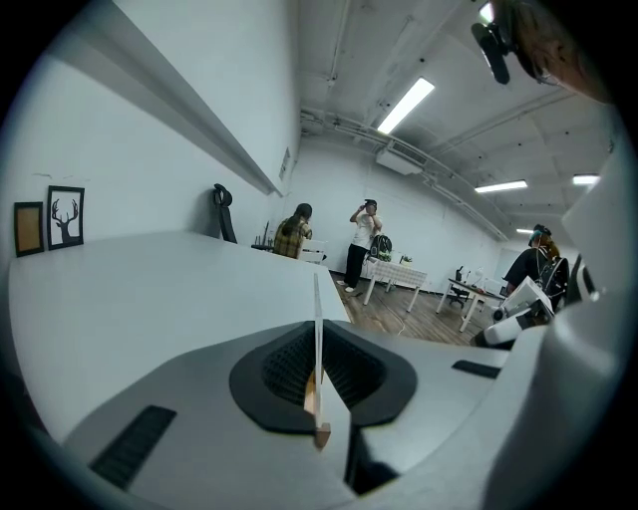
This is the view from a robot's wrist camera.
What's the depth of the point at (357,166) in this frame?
114.8 in.
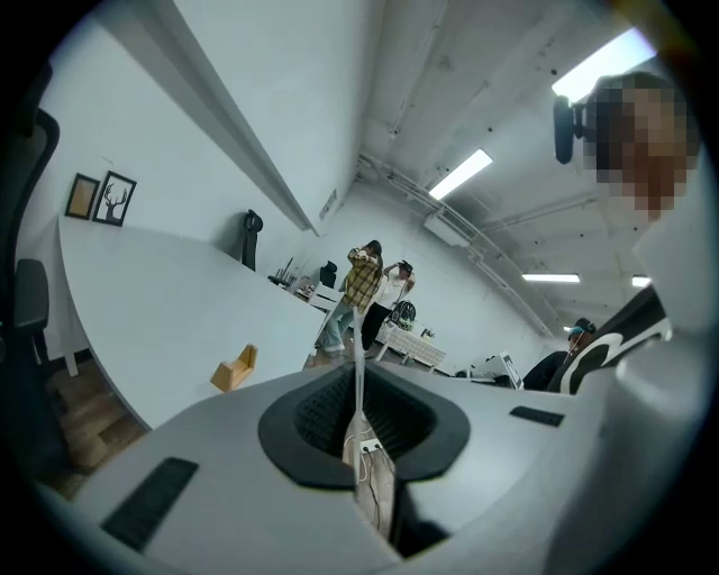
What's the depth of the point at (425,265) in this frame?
133.7 in.
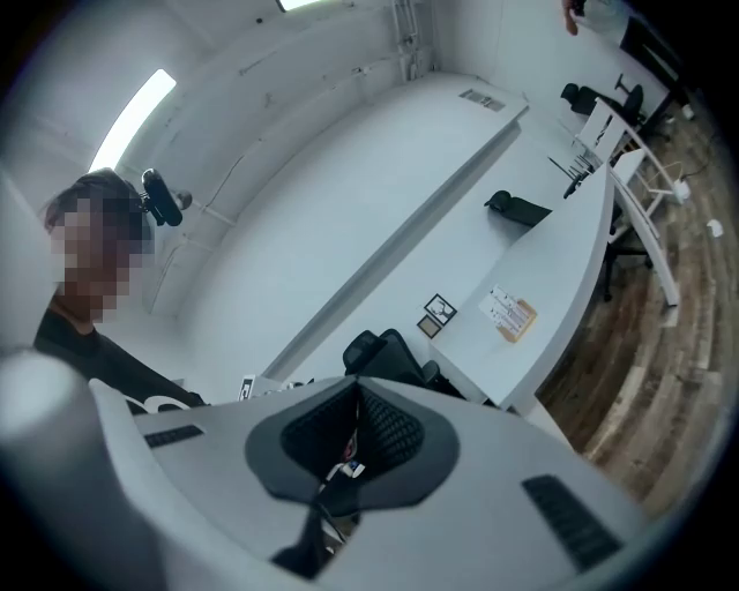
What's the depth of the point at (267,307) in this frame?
54.1 in.
